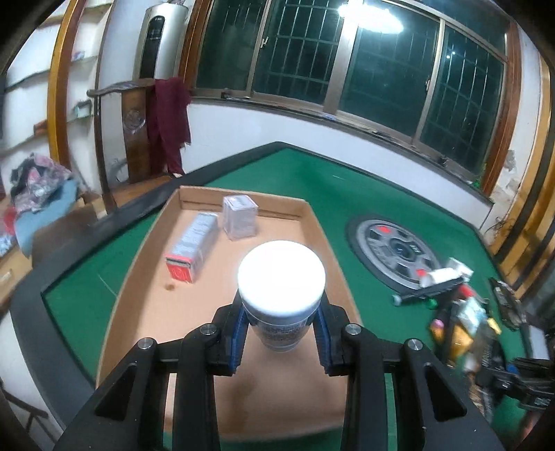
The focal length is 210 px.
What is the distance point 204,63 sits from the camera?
1299mm

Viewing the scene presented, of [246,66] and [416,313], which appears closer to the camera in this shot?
[416,313]

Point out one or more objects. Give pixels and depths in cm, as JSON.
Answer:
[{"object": "shallow cardboard tray", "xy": [314, 222], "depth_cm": 27.8}, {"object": "green felt table", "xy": [305, 180], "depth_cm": 49.2}, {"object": "round grey disc", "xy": [392, 248], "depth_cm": 33.1}]

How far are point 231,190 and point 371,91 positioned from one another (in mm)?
1369

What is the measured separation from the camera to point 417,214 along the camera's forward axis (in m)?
0.49

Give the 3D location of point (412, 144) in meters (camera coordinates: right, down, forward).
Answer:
(0.877, -0.595, 1.105)

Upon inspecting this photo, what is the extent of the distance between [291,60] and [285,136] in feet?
2.12

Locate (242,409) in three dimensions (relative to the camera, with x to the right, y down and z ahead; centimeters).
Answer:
(-2.6, 12.8, 11.6)

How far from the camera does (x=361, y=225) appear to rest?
37.0 cm

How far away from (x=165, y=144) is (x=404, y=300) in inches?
41.13

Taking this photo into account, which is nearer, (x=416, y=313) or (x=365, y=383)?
(x=365, y=383)

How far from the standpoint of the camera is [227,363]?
0.06 m

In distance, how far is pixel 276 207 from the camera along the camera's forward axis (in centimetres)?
30.6

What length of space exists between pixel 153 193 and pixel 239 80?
1.50m

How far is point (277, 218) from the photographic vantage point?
1.038 ft

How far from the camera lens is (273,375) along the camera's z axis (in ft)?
0.47

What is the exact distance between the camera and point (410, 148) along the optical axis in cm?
107.8
